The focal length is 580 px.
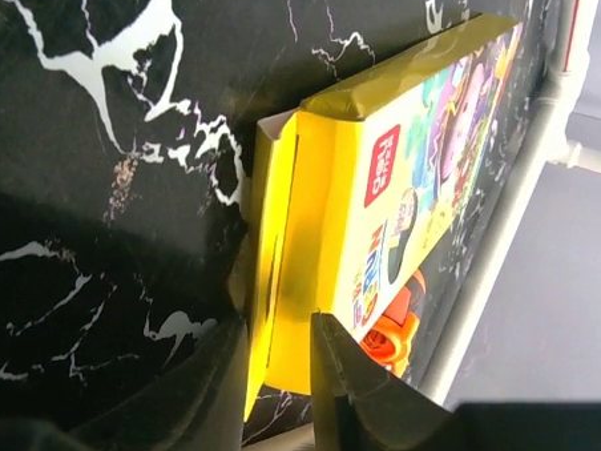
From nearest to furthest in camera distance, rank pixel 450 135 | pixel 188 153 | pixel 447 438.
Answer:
1. pixel 447 438
2. pixel 188 153
3. pixel 450 135

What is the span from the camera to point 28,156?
0.252 feet

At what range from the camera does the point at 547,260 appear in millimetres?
719

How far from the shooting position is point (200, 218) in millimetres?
119

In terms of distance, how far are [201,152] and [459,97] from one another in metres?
0.118

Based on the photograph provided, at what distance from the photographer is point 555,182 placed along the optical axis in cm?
74.9

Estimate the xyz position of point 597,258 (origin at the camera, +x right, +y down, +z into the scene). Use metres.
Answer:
(0.359, 0.041, 0.704)

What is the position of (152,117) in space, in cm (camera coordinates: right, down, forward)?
(-2.5, -1.8, 9.6)

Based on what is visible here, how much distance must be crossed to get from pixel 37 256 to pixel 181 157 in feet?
0.109

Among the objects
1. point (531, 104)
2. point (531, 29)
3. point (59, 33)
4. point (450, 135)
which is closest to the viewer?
point (59, 33)

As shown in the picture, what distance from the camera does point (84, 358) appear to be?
0.331ft

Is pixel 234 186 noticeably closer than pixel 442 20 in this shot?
Yes

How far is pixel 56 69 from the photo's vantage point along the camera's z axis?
0.076 metres

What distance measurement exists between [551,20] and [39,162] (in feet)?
1.573

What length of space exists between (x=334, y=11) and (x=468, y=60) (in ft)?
0.244

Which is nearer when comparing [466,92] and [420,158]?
[420,158]

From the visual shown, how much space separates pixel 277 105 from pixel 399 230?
7.5 cm

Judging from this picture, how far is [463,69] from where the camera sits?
19.3cm

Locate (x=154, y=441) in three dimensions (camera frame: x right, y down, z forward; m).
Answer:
(-0.017, 0.025, 0.066)

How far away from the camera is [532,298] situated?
0.709m

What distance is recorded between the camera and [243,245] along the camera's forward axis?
0.140 m

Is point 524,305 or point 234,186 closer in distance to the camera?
point 234,186
